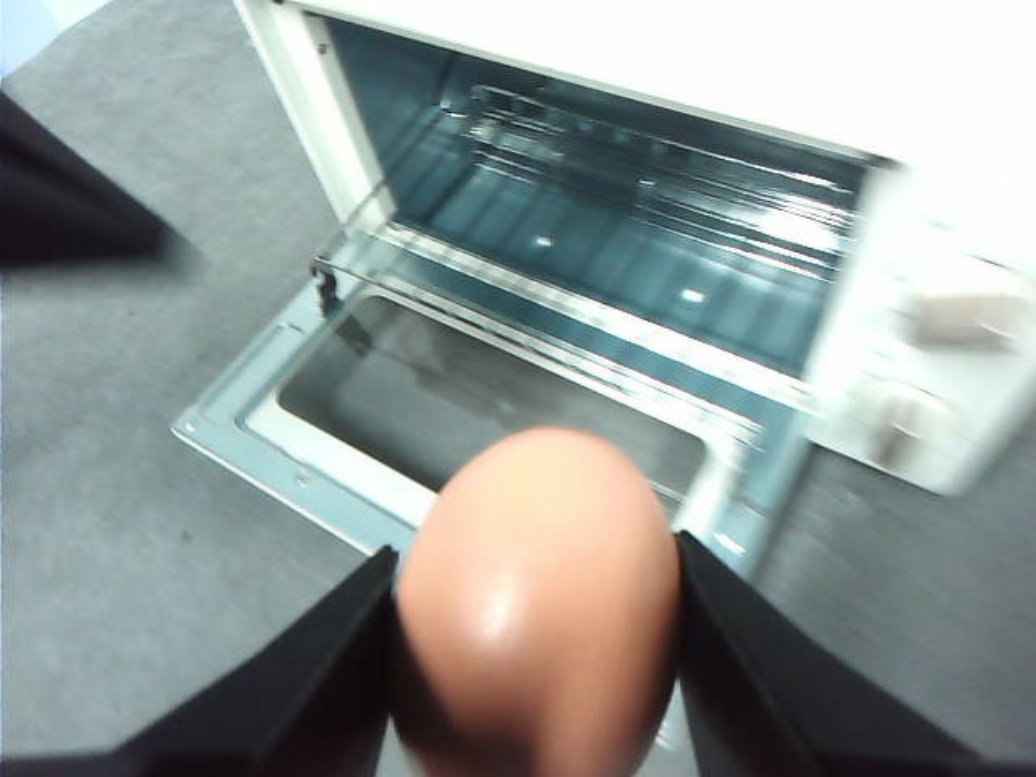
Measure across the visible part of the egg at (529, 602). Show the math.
Actual size ≈ 3.8 cm
Endpoints: (397, 602), (677, 602)
Apparent size = 677 - 397 = 280 px
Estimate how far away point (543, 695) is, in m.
0.087
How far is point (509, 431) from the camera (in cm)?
40.9
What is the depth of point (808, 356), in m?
0.315
